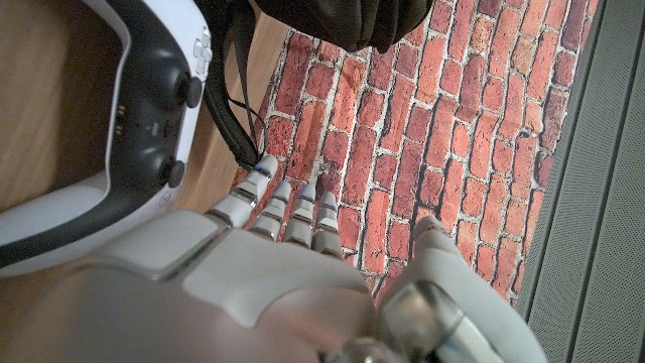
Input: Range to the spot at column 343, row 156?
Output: About 54.2 centimetres
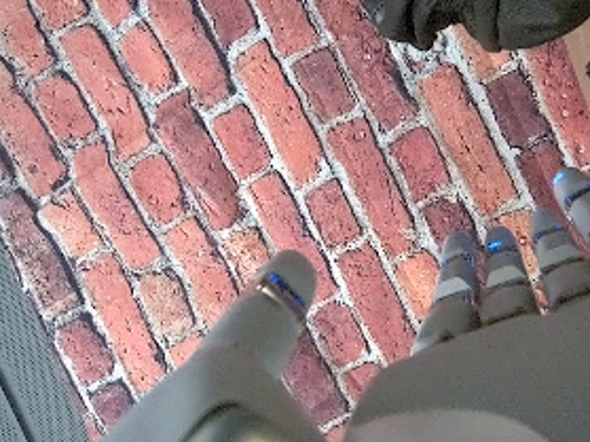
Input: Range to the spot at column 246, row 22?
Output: About 66.1 centimetres
